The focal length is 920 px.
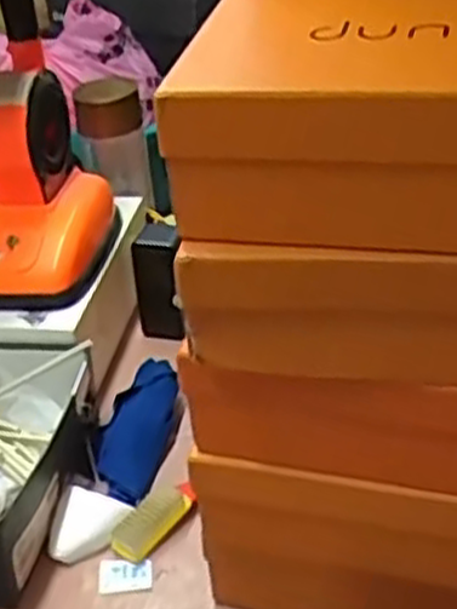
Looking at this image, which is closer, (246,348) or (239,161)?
(239,161)

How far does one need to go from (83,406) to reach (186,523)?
0.148 m

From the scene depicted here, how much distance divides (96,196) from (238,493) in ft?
1.592

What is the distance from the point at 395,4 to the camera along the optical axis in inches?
24.40

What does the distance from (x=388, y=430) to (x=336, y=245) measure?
0.134m

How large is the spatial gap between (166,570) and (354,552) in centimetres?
19.9

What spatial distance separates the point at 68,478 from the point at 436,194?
1.648 ft

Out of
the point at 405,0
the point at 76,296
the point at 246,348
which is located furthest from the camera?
the point at 76,296

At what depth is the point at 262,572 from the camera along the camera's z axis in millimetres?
703

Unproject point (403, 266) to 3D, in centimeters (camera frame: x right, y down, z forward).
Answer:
(9.4, -2.0, 50.6)

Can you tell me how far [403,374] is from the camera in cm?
55.3

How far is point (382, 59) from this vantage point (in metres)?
0.537

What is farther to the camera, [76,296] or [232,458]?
[76,296]

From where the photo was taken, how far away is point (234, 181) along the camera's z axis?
19.87 inches

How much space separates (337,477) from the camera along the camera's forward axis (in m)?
0.617

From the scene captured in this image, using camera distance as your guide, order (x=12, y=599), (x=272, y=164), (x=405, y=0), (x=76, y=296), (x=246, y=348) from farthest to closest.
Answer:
(x=76, y=296)
(x=12, y=599)
(x=405, y=0)
(x=246, y=348)
(x=272, y=164)

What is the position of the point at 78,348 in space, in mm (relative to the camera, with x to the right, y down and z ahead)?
(-149, 43, 899)

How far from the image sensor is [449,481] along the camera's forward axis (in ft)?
1.942

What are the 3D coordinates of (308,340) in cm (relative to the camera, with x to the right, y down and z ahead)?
(4.7, 2.2, 54.8)

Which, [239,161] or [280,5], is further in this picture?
[280,5]

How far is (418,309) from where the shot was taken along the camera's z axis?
1.707 feet

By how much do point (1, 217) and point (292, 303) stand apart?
0.494 meters

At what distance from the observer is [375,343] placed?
1.776 feet
